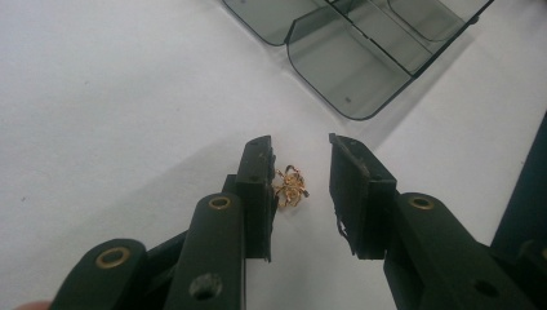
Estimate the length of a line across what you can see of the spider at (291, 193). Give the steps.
True size ≈ 1.5 cm
Opposite edges: (285, 173), (295, 205)
Apparent size = √((295 − 285)² + (205 − 173)²) = 34 px
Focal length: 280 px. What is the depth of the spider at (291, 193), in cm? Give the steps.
Depth = focal length × true size / apparent size = 280 × 1.5 / 34 = 12.4 cm
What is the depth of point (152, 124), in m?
0.121
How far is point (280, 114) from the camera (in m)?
0.143
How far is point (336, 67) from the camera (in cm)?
16.9
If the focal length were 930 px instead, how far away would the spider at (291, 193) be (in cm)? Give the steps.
Depth = focal length × true size / apparent size = 930 × 1.5 / 34 = 41.0 cm
